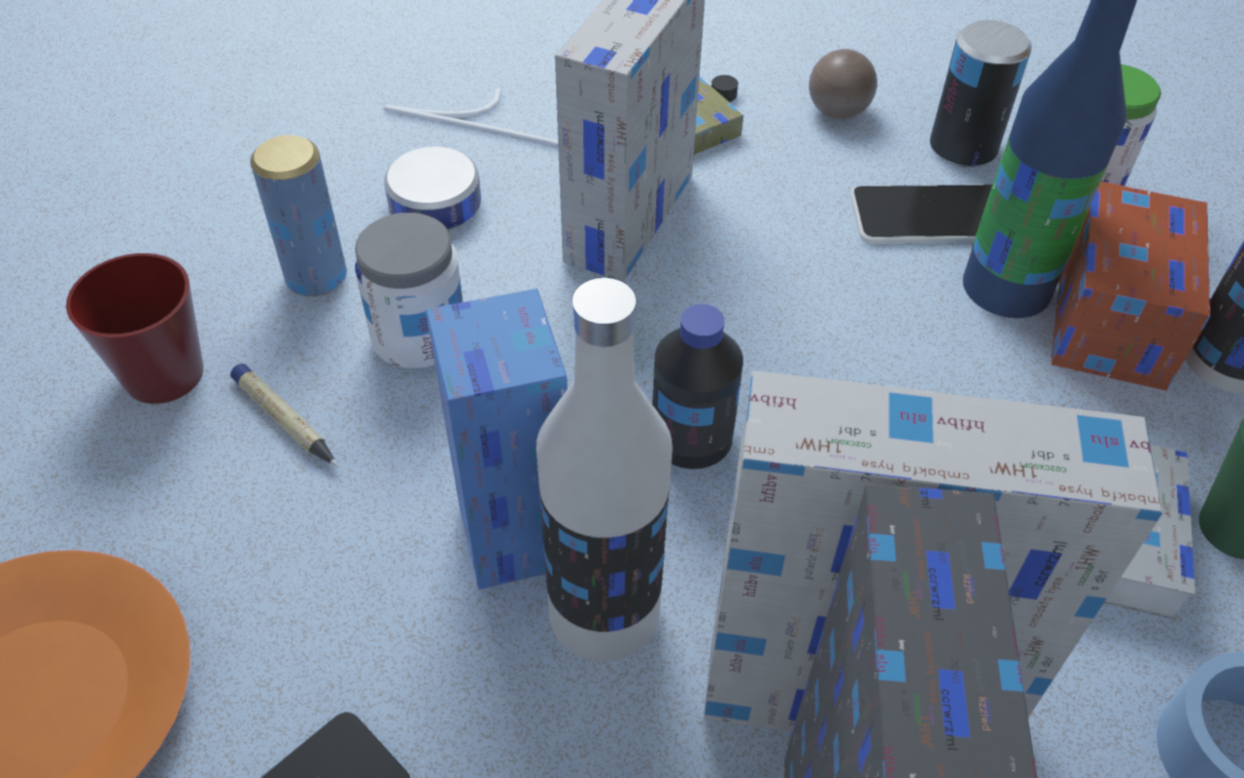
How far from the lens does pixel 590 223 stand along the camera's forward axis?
95.8 centimetres

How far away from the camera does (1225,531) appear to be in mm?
808

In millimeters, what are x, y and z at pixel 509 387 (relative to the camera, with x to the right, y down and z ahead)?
(-63, -1, 646)

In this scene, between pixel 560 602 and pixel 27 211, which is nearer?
pixel 560 602

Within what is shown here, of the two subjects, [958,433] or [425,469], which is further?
[425,469]

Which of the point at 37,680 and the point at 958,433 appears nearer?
the point at 958,433

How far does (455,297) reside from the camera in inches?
35.19

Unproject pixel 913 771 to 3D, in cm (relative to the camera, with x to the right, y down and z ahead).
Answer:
(10.4, 13.7, 41.3)

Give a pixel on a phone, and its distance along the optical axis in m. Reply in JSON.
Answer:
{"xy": [918, 213], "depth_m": 1.043}

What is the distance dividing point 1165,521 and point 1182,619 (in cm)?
6.7

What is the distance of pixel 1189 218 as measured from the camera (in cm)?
92.3

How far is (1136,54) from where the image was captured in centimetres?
122.4

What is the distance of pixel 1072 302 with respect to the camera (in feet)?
2.98

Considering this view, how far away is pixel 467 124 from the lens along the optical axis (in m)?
1.12

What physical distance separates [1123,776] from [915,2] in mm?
880

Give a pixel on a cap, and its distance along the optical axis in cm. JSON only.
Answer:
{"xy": [726, 87], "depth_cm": 115.3}

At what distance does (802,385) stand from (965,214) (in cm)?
56.0

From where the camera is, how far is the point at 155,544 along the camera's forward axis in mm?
818

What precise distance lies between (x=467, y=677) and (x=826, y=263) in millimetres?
484
